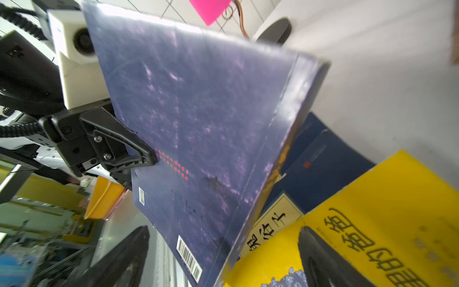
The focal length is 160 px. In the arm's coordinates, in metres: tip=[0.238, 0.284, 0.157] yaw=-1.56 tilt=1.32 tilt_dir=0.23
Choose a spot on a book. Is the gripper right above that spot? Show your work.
Book: pixel (214, 96)
Where the gripper would land: (236, 240)
Gap right in the picture ≈ 0.038 m, ignoring height (the point only appears left of the landing spot because of the viewpoint)
Gap up in the picture ≈ 0.036 m
Picture right, in the arm's axes = (cos(yaw), sin(yaw)) = (cos(-1.56), sin(-1.56)) = (0.011, -1.000)
Picture up, in the arm's axes = (-sin(yaw), cos(yaw)) = (1.000, 0.011)
Move = gap right × picture right + gap up × picture up = 0.038 × (0.011, -1.000) + 0.036 × (1.000, 0.011) = (0.036, -0.038) m
Goal = tip + move = (0.238, 0.284) + (0.036, -0.038) = (0.274, 0.246) m
Distance to move = √(0.036² + (-0.038)²) = 0.052 m
Lined up (within 0.02 m)? 0.052 ≥ 0.02, so no
